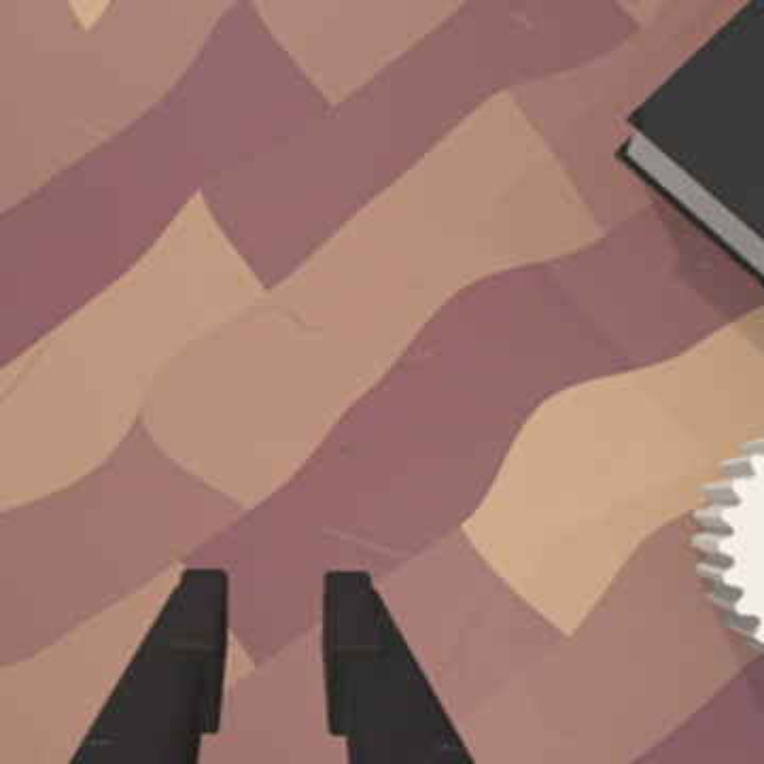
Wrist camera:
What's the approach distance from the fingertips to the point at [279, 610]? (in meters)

0.067 meters

